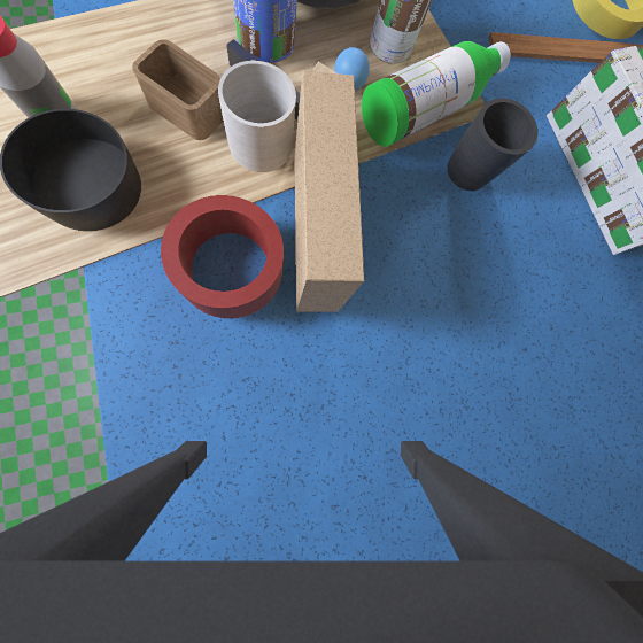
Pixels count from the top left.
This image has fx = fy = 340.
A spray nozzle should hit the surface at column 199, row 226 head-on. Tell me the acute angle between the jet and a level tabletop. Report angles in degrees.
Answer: 0
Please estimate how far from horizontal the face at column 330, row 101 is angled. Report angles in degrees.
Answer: 0
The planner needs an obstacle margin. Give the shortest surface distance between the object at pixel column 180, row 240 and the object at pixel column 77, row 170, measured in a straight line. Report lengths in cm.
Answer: 5.6
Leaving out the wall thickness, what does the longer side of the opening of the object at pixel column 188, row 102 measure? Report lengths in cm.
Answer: 6.6
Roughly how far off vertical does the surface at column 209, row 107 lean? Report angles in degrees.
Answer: 1
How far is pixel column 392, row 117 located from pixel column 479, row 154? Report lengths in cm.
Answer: 9.7
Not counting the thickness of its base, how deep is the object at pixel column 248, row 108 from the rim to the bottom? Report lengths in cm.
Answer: 6.3
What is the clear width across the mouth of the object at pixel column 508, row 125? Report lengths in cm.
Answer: 5.4
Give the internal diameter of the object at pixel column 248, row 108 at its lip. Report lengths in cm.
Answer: 6.2
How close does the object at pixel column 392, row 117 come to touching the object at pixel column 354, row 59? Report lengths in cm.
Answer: 2.0
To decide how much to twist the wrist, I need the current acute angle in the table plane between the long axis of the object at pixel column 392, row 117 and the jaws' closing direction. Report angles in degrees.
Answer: 33
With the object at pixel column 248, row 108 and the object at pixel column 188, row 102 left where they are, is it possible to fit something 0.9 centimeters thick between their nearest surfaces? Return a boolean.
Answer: True
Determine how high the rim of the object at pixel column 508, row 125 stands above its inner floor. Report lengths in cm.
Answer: 7.0
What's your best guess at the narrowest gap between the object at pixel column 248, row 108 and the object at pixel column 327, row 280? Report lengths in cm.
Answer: 0.5
